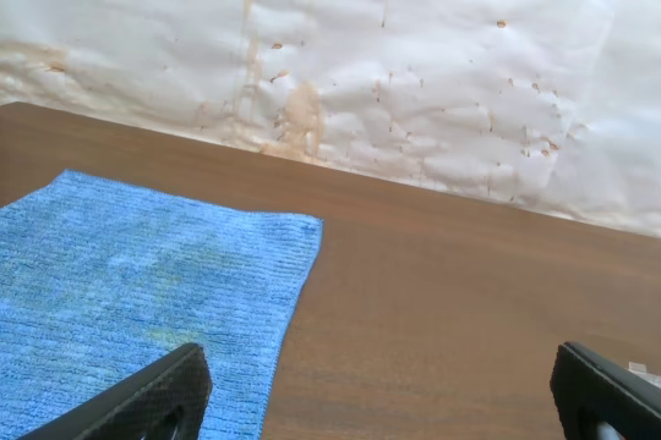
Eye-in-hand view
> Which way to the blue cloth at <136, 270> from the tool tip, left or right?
left
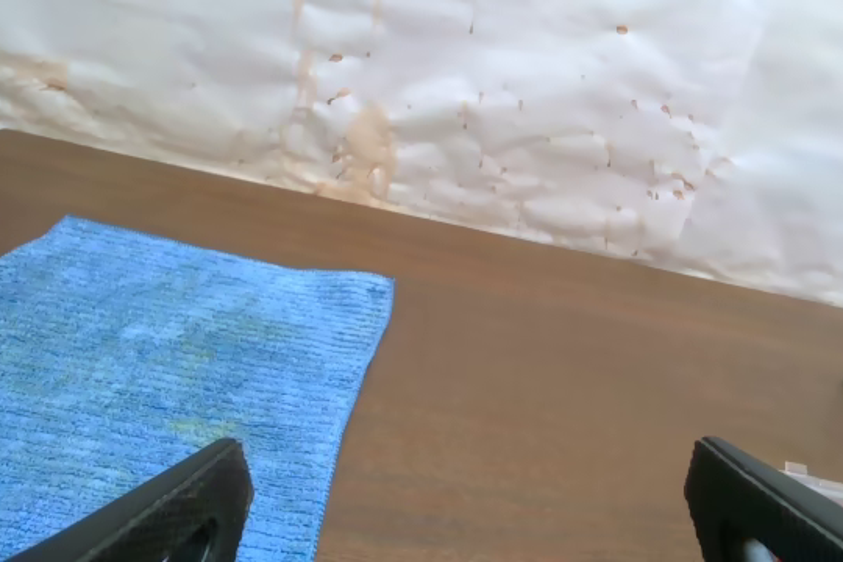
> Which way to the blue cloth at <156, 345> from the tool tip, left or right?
left
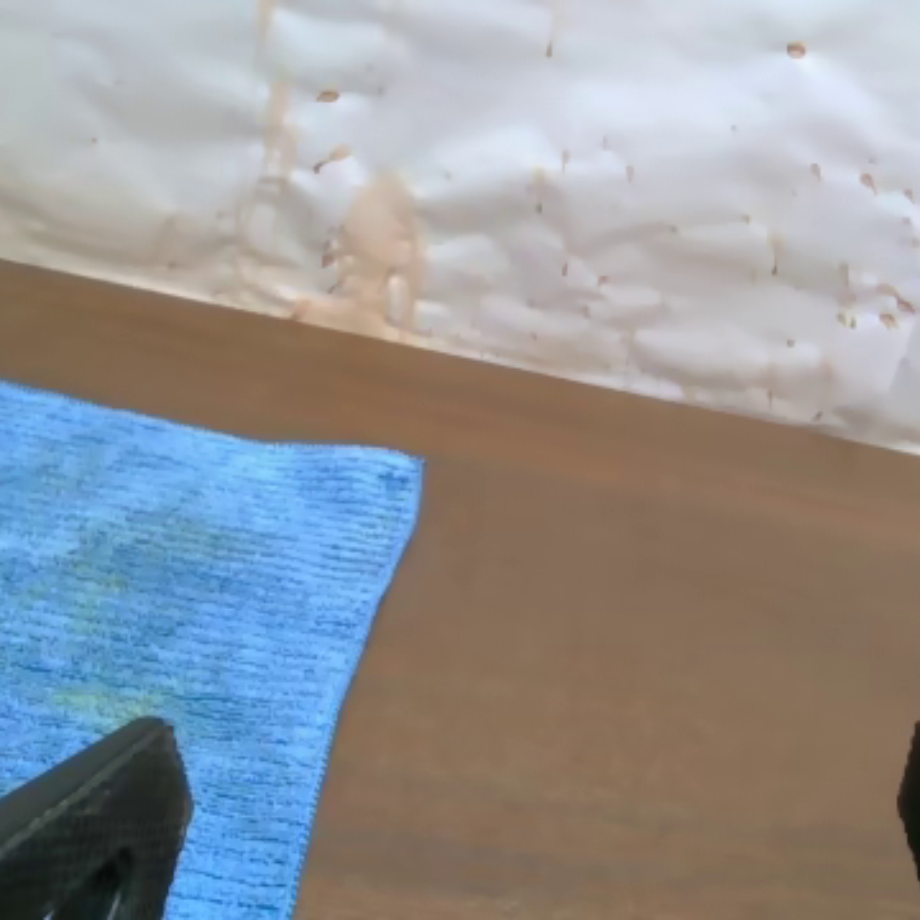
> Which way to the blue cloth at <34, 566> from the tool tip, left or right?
left
